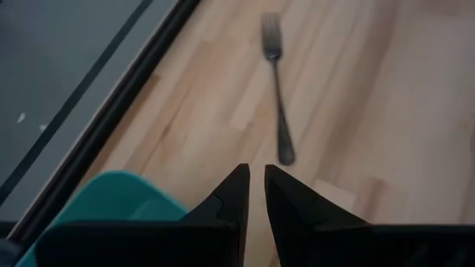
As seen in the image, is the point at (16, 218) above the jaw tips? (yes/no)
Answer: No.
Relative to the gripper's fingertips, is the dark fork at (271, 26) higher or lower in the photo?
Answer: Higher.
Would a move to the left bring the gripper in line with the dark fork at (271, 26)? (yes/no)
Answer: No.
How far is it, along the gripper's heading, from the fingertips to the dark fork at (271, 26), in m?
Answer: 0.272
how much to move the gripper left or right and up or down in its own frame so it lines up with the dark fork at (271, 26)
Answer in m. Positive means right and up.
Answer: (0.034, 0.085)
